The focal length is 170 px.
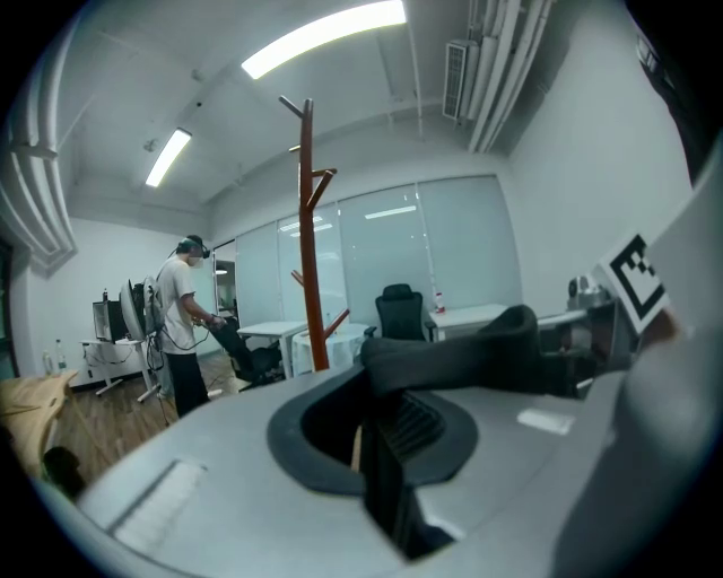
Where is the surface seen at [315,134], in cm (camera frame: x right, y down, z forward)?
(-69.5, -222.8, 201.6)

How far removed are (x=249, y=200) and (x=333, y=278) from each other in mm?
2444

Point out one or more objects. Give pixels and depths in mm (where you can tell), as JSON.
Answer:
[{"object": "black cloth", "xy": [475, 346]}, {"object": "coat rack", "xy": [307, 237], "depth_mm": 344}]

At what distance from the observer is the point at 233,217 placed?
289.8 centimetres

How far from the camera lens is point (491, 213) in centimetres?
178.1

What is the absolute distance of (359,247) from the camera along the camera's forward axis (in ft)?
7.237

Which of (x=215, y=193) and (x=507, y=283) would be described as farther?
(x=215, y=193)

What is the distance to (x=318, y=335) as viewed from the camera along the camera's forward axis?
0.339m

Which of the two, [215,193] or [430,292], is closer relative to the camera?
[430,292]

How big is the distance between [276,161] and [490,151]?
11.812ft

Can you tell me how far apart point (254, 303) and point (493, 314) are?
3367 millimetres

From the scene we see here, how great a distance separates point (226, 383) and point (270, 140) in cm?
361.9

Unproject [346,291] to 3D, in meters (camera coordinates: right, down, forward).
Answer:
(-0.213, 0.105, 2.237)

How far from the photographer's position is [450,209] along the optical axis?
6.306 ft

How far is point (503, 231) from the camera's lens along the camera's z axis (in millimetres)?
1742

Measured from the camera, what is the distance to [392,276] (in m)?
2.091

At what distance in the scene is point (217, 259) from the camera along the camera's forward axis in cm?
321.7

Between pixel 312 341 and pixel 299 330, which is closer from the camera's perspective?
pixel 312 341
